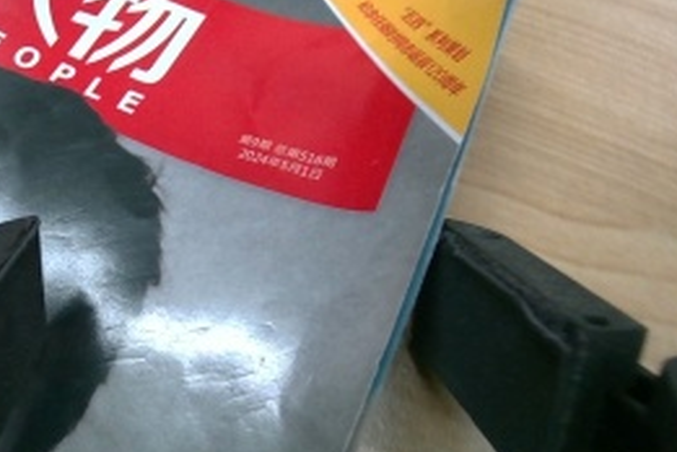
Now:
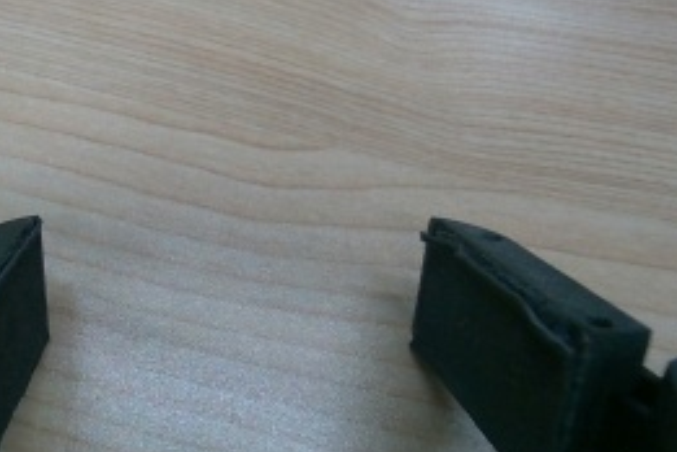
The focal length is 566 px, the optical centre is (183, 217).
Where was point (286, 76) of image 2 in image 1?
[584, 138]
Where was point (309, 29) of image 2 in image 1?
[609, 86]
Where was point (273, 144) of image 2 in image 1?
[574, 215]
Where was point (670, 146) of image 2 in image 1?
out of view
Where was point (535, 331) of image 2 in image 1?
on the gripper
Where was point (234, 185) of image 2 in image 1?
hidden
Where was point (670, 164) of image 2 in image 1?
out of view
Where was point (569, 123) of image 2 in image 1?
out of view
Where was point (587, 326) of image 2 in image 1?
on the gripper
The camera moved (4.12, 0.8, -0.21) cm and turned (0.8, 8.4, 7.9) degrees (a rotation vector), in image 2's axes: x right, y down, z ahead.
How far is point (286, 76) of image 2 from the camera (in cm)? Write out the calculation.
Same point in image 1: (584, 138)
Lens distortion: small
Without the rotation = (584, 138) rotated by (-0.8, -8.4, -7.9) degrees = (457, 108)
Parallax in x = 457 - 286 = 171 px
Pixels from centre = 457 - 183 = 274 px
Depth = (focal length * move right - pixels from centre * move ahead) / parallax = (566 * 4.12 - 274 * (-0.21)) / 171 = (2331.92 - (-57.54)) / 171 = 2389.46 / 171 = 14.0 cm
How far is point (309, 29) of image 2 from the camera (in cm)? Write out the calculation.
Same point in image 1: (609, 86)
Lens distortion: small
Without the rotation = (609, 86) rotated by (-0.8, -8.4, -7.9) degrees = (471, 59)
Parallax in x = 471 - 309 = 162 px
Pixels from centre = 471 - 183 = 288 px
Depth = (focal length * move right - pixels from centre * move ahead) / parallax = (566 * 4.12 - 288 * (-0.21)) / 162 = (2331.92 - (-60.48)) / 162 = 2392.4 / 162 = 14.8 cm
